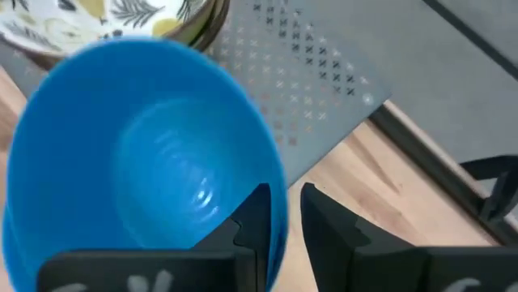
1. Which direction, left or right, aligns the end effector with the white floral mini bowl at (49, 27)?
left
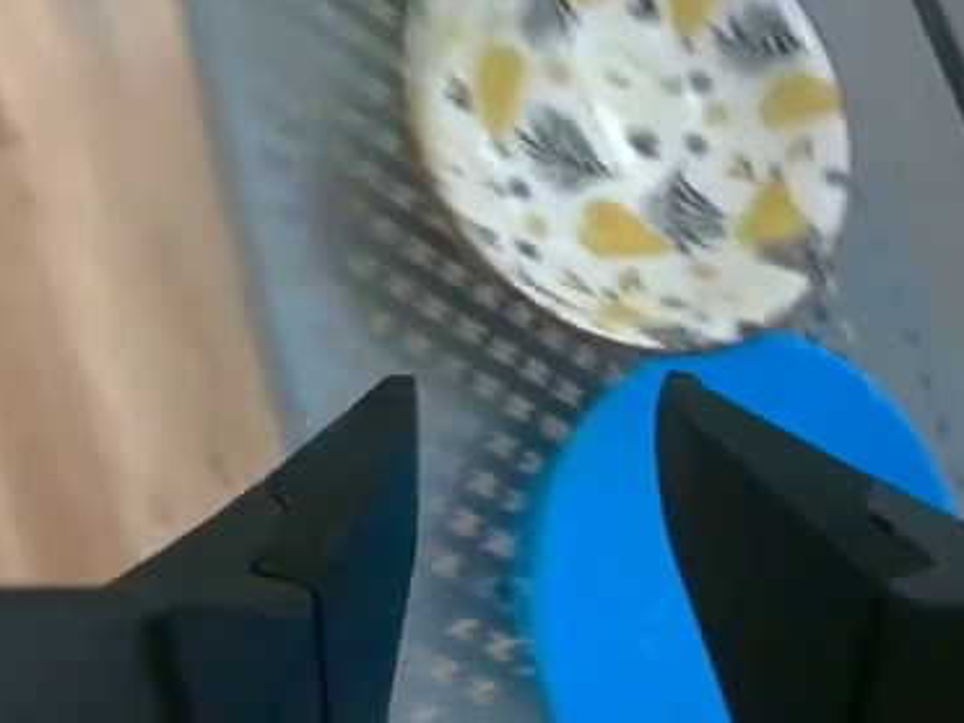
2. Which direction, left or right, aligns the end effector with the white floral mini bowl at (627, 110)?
right
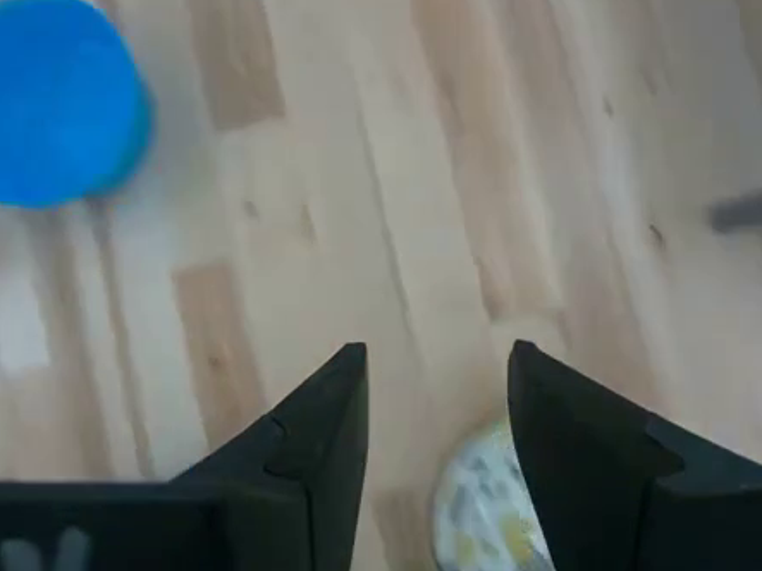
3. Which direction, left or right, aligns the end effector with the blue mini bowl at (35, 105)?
left
